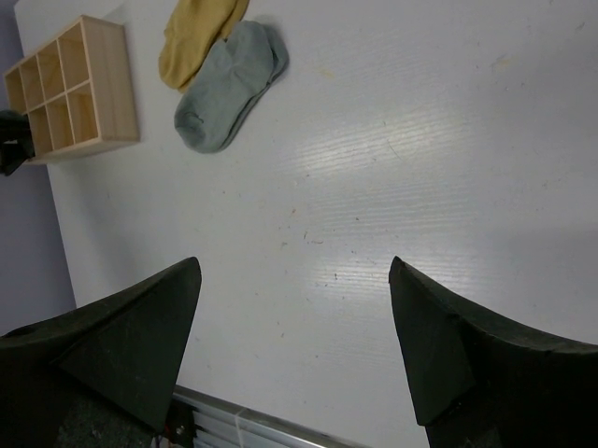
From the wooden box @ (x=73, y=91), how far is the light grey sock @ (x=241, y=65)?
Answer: Around 30.3 centimeters
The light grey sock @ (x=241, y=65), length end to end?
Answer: Around 16.0 centimeters
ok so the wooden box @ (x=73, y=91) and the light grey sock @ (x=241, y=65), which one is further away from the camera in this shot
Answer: The wooden box
